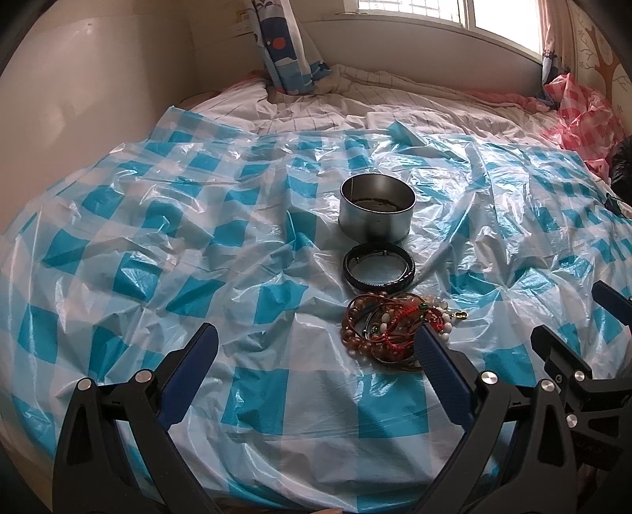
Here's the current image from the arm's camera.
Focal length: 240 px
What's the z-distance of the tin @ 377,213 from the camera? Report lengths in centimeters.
The camera is 26.1 cm from the tin @ 377,213.
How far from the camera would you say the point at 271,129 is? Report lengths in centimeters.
Somewhere near 62.9 cm.
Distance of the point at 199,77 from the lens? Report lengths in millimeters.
Maybe 872 mm.
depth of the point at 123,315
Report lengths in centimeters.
Roughly 20.3 cm.
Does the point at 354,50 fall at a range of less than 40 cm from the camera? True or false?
False
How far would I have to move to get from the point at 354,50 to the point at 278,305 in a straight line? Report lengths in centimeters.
Best guess: 114.9 cm.
